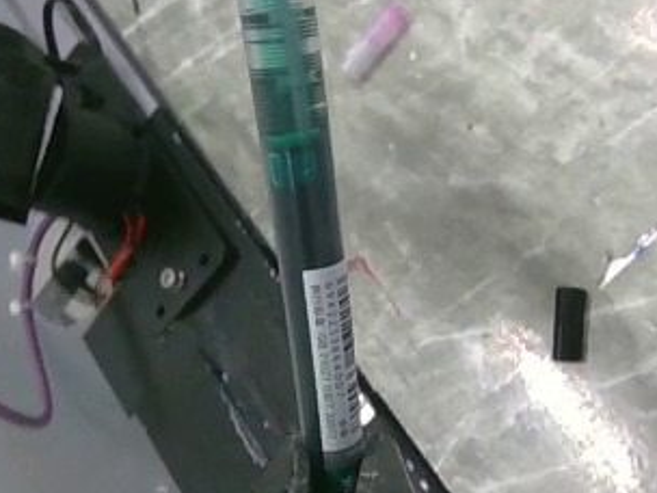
foreground pick, point (543, 94) vs point (106, 212) - point (543, 94)
distance from camera to point (359, 312) - 41.0 centimeters
straight-line distance point (359, 312) to point (601, 197) - 12.5 centimeters
point (193, 219) depth value - 47.1 centimeters
depth of point (601, 197) - 35.2 centimeters
estimated depth of point (72, 411) - 50.7 centimeters
